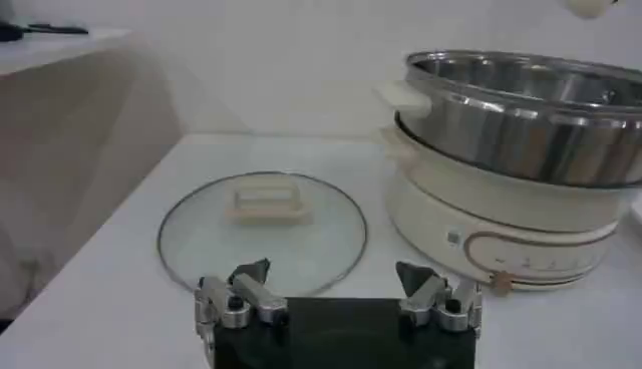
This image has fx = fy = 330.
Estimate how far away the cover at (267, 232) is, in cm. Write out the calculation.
Actual size ≈ 28.8 cm
Opposite edges: (162, 224), (367, 241)
Size in pixels = √((367 - 162)² + (241 - 224)²) = 206 px
Distance = focal length · actual size / size in pixels = 330 · 28.8 / 206 = 46.1 cm
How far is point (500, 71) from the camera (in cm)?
48.7
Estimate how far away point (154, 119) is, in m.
0.753
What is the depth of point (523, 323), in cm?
34.9
